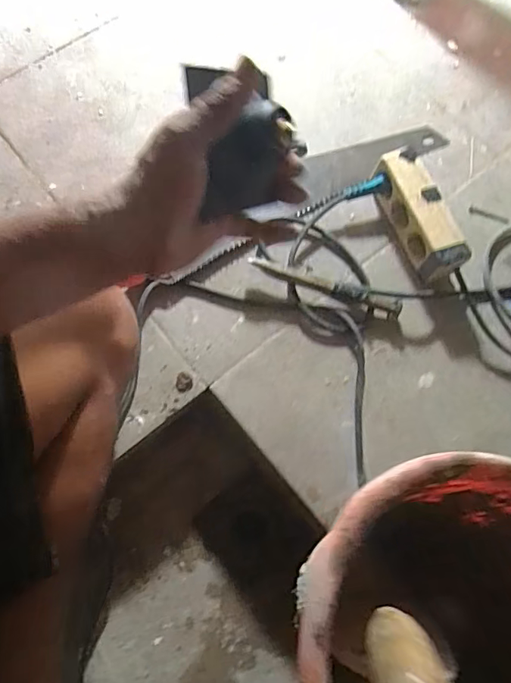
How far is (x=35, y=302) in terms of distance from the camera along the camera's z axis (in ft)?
1.067

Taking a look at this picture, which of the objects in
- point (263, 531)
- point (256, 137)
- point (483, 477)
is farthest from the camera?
point (263, 531)

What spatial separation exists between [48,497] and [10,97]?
0.545m

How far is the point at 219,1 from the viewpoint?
3.279ft

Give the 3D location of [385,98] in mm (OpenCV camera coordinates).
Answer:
(178, -341, 721)

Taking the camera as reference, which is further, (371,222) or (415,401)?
(371,222)

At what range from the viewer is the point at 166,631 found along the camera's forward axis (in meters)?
0.563

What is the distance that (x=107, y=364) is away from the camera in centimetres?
42.5

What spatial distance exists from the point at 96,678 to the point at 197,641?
0.116 meters

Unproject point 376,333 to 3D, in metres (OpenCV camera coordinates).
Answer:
(0.138, -0.010, 0.608)

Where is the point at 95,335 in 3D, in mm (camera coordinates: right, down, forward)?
(-136, -5, 407)

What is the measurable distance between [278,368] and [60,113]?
17.65 inches

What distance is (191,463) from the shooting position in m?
0.603

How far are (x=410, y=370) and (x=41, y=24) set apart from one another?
0.811m

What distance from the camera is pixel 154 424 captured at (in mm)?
539

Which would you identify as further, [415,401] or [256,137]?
[415,401]

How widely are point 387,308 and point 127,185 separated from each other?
1.264 ft

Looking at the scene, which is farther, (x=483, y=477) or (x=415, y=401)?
(x=415, y=401)

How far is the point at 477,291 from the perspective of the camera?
0.639 m

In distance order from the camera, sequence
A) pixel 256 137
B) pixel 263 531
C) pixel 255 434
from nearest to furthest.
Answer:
pixel 256 137 → pixel 255 434 → pixel 263 531

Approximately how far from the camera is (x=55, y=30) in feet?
2.737

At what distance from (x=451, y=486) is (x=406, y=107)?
1.780ft

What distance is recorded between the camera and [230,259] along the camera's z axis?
60.7cm
